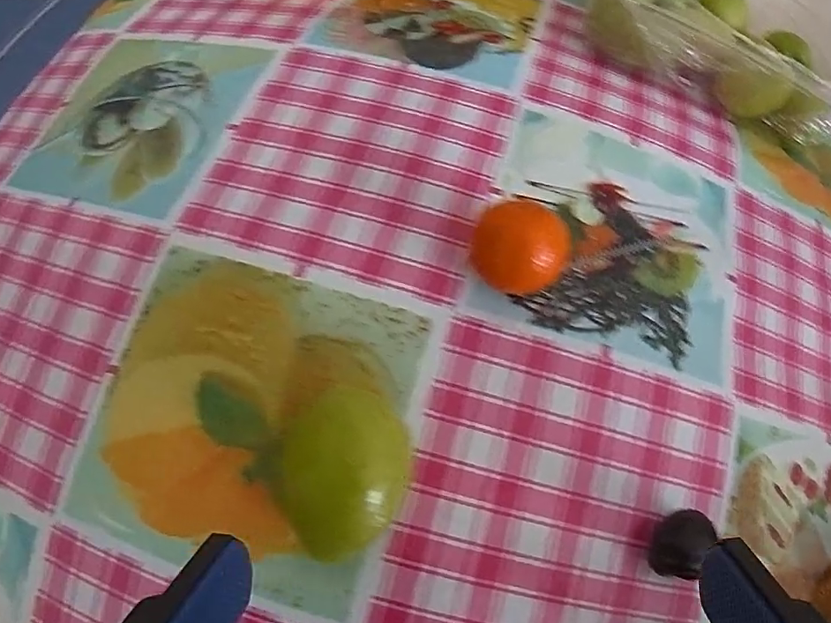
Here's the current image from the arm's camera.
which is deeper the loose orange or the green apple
The loose orange.
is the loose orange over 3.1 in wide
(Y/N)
N.
